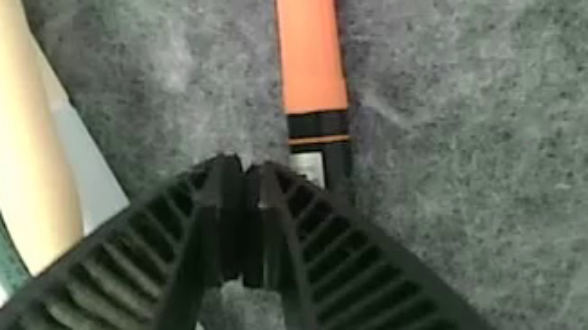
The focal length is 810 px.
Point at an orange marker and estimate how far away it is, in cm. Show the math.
Pixel: (311, 67)
Opposite edges: (283, 78), (342, 74)
Apparent span = sqrt((342 - 283)^2 + (78 - 74)^2) = 59 px
Physical span ≈ 1.0 cm
Depth = focal length * physical span / apparent span = 810 * 1.0 / 59 = 13.7 cm
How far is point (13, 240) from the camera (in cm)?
13.6
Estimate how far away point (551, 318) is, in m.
0.136
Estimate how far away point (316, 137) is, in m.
0.140
